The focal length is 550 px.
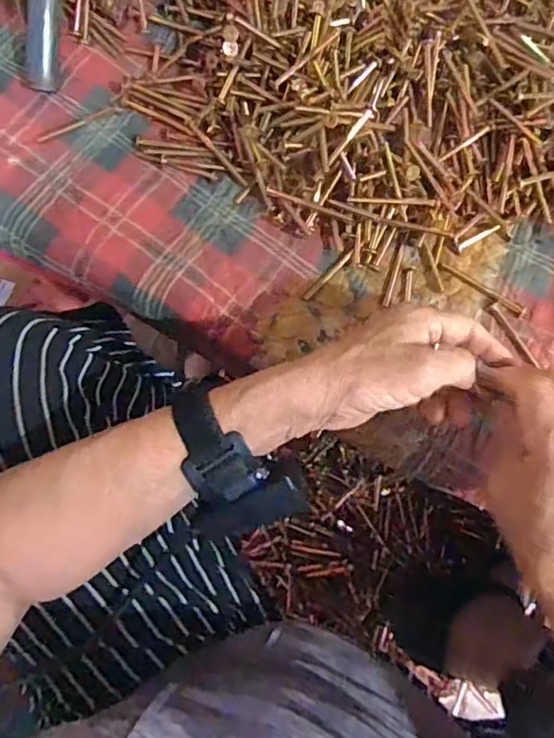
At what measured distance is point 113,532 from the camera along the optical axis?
324mm

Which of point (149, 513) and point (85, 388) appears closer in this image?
point (149, 513)

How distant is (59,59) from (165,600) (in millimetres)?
424

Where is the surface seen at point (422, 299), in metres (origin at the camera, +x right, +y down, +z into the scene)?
(0.111, -0.056, 0.408)

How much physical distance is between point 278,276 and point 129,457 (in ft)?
0.568

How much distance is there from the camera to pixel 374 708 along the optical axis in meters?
0.377

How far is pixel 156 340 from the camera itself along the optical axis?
836mm

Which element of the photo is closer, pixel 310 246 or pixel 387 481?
pixel 310 246

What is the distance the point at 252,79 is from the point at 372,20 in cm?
11.4

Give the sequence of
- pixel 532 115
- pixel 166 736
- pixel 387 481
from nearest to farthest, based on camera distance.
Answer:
pixel 166 736 → pixel 532 115 → pixel 387 481

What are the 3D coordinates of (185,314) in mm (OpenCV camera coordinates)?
(-66, -45, 418)

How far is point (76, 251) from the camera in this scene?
0.426 m

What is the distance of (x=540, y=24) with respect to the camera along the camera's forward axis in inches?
15.47

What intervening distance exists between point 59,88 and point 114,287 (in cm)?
18.1

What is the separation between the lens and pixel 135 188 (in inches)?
16.98

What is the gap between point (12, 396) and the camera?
0.349 meters

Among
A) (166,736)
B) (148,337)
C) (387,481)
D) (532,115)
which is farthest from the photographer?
(148,337)

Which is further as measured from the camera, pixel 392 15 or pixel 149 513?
pixel 392 15

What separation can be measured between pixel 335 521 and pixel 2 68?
2.032 ft

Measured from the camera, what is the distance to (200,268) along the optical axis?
1.372 ft

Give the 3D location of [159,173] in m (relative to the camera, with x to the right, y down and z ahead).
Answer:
(-0.093, -0.160, 0.433)

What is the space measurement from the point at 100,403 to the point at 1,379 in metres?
0.069

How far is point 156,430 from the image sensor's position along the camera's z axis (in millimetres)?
316
